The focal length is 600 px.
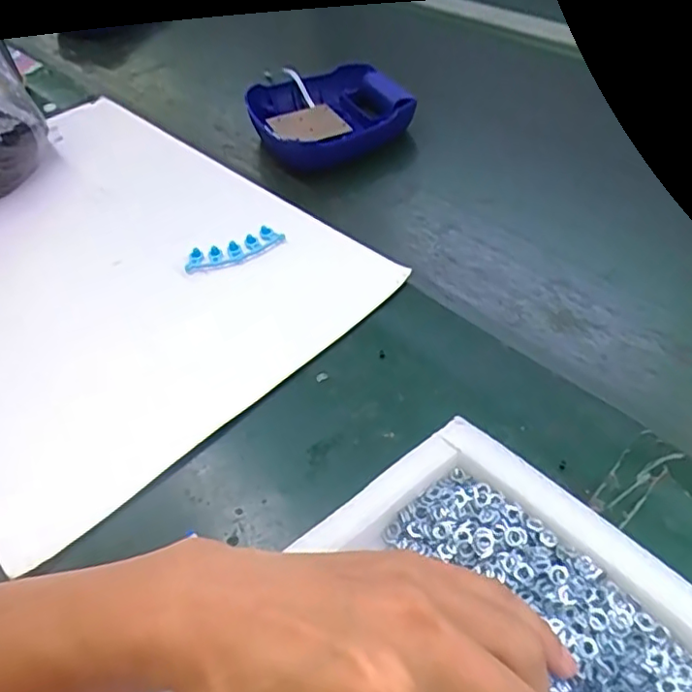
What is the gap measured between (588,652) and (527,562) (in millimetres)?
50

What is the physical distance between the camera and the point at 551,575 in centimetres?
32.5

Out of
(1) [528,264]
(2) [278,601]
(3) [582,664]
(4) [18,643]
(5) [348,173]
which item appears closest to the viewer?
(2) [278,601]

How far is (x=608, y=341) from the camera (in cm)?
48.2

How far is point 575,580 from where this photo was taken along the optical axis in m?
0.321

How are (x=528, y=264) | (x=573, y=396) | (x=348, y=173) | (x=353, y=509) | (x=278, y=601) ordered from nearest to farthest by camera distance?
(x=278, y=601), (x=353, y=509), (x=573, y=396), (x=528, y=264), (x=348, y=173)

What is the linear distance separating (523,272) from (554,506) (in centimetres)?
25.7

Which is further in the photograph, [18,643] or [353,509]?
[353,509]

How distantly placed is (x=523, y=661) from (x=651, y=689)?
0.344 ft

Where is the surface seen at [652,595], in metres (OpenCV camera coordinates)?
(0.156, 0.127, 0.308)

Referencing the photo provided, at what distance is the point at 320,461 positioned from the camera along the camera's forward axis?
43.0 centimetres

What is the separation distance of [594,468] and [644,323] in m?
0.158

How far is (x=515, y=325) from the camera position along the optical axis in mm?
495

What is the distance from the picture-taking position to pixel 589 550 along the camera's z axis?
326 millimetres

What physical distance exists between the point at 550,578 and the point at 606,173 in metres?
0.435

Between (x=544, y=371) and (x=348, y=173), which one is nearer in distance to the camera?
(x=544, y=371)

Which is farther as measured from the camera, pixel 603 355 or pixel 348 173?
pixel 348 173

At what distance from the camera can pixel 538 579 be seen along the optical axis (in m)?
0.325

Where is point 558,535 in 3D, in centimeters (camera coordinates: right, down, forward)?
(11.8, 10.5, 33.5)

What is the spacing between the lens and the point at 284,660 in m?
0.213

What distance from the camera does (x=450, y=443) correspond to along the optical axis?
373 mm

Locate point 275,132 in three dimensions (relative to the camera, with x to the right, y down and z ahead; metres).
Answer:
(-0.079, -0.240, 0.678)

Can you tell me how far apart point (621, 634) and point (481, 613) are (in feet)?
0.377
